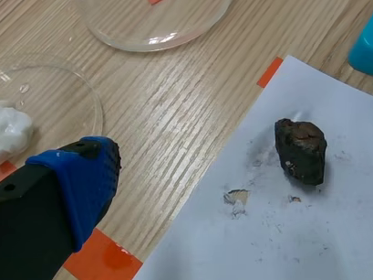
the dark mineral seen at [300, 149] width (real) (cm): 1.9
